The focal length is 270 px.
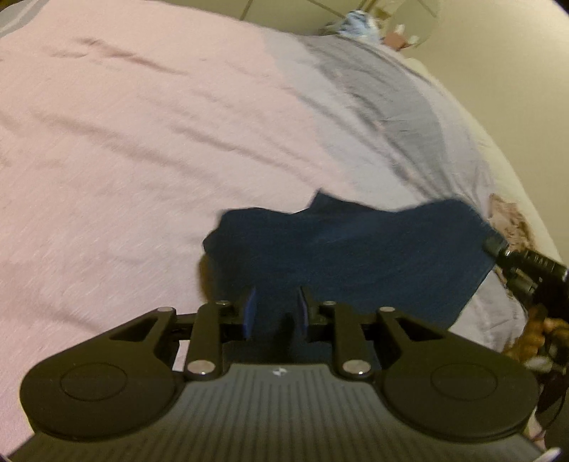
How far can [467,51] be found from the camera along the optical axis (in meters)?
0.93

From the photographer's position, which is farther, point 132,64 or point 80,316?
point 132,64

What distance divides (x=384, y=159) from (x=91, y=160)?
0.63 meters

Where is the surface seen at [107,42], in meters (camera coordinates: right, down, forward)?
(-0.422, -0.456, 0.409)

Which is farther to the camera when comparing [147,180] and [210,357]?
[147,180]

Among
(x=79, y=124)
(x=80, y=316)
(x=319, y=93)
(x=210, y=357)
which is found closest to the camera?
(x=210, y=357)

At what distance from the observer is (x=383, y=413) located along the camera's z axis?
4.4cm

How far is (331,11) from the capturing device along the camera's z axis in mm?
1478

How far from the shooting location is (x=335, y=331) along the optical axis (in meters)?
0.08

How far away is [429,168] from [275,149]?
0.55m

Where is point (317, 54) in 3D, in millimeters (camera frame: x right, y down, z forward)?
(133, -683, 855)

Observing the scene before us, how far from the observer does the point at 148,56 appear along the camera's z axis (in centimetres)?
43.9

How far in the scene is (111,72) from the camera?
372mm

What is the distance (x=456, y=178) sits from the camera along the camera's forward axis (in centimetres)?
78.2

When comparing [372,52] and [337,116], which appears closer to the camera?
[337,116]

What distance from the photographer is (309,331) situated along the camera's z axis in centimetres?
9.8

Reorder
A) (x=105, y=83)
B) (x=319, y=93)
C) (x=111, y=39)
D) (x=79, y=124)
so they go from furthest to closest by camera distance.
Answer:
(x=319, y=93)
(x=111, y=39)
(x=105, y=83)
(x=79, y=124)

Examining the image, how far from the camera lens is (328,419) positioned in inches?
1.76

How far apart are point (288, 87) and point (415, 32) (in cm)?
134.5

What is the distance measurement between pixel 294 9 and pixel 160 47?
1.54m

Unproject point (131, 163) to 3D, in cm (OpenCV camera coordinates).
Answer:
(-19.8, -9.0, 30.1)

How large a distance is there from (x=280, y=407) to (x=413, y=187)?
2.243 feet

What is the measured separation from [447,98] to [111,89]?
116.4cm
